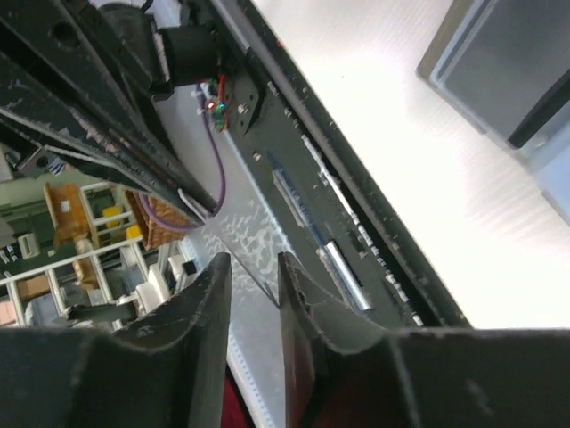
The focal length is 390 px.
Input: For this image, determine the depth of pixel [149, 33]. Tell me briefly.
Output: From the lens, pixel [149, 33] is about 14.3 inches away.
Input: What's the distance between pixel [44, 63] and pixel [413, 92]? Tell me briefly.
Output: The straight-line distance between pixel [44, 63] and pixel [413, 92] is 8.2 inches.
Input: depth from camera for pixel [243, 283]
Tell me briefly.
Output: The range from the camera to pixel [243, 283] is 23.5 inches.
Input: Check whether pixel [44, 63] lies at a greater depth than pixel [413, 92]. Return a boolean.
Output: False
